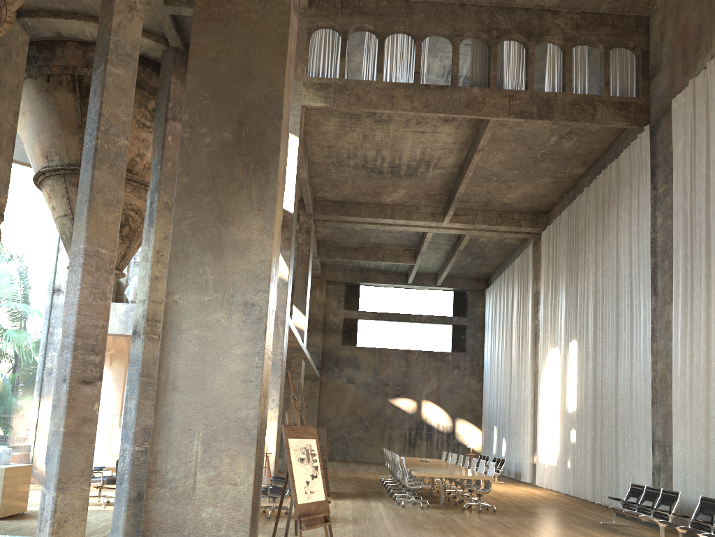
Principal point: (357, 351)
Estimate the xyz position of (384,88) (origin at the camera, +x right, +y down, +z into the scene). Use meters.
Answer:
(0.62, -6.03, 14.08)

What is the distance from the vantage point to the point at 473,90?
14099 millimetres

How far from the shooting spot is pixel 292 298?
30.2m

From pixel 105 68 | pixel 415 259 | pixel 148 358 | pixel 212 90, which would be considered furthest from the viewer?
pixel 415 259

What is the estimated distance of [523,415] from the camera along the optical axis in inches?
871

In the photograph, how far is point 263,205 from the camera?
6574 mm

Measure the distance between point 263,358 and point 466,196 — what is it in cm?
1546

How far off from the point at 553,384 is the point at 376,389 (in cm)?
1203

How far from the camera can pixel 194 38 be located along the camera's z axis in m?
6.81

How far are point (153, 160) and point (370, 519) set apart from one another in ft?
21.9

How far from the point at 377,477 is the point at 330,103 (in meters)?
12.0

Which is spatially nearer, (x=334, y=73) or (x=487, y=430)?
(x=334, y=73)

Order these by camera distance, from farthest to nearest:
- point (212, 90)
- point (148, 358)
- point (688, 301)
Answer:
point (688, 301) > point (148, 358) > point (212, 90)

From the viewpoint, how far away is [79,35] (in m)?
7.89

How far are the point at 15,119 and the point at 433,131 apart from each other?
10.8 metres

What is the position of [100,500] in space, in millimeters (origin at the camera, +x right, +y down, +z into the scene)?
(-4379, 2527, 10443)

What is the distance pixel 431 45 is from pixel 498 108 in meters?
6.67

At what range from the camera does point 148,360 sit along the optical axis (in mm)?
7494

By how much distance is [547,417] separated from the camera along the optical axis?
63.7 ft

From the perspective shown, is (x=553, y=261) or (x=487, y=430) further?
(x=487, y=430)

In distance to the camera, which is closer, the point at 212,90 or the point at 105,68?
the point at 105,68

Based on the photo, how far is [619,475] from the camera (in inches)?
559

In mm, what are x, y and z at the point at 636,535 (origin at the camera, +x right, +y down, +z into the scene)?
(4873, 3204, 10719)
